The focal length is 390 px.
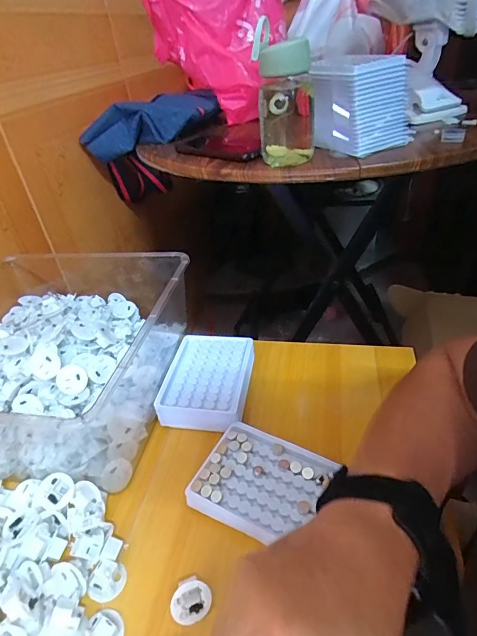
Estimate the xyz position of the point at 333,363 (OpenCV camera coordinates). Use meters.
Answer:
(0.129, 0.062, 0.524)

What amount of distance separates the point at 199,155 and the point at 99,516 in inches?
20.47

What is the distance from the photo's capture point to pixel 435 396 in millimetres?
310

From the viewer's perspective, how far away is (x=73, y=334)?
1.590 ft

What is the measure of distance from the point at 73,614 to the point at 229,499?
5.97 inches

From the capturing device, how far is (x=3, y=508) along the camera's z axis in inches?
15.39

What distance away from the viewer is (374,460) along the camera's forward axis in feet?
0.95

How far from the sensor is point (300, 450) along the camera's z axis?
15.87 inches

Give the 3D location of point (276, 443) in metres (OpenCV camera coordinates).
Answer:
(0.041, 0.134, 0.413)

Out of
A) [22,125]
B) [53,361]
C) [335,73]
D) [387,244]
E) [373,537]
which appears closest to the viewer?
[373,537]

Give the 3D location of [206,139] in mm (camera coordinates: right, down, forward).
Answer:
(-59, -329, 716)

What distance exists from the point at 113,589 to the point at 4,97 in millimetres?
647

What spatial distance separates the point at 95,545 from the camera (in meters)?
0.35

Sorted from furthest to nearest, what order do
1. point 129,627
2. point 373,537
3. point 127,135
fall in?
1. point 127,135
2. point 129,627
3. point 373,537

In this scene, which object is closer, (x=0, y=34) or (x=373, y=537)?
(x=373, y=537)

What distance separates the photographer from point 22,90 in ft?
1.94

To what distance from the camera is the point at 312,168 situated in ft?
1.69

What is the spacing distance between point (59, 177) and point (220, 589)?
67.2 centimetres

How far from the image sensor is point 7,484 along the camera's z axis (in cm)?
42.6

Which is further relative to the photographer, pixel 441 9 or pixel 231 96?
pixel 231 96

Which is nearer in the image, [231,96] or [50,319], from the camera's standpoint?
[50,319]

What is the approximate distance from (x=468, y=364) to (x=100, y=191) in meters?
0.75

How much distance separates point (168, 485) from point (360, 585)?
270 mm
